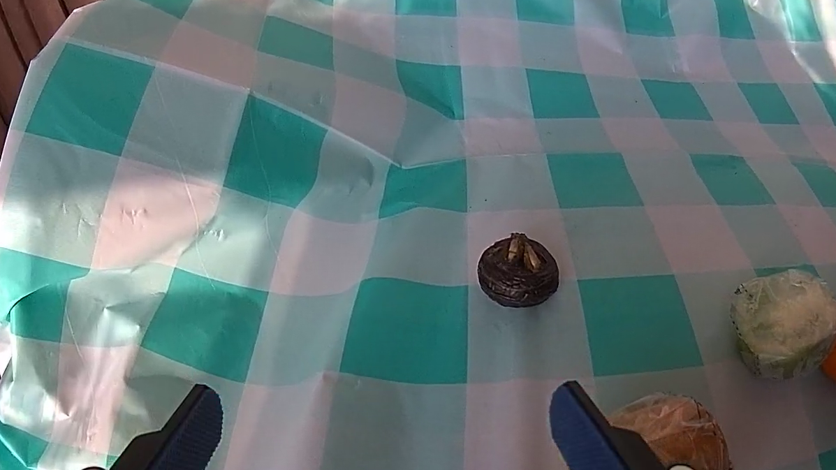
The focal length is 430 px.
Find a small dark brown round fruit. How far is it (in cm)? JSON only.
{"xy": [519, 271], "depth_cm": 18.9}
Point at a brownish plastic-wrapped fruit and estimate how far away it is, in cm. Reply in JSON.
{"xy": [677, 429], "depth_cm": 11.4}
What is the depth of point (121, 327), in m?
0.189
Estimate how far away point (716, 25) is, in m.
0.285
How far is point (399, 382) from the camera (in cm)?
18.4
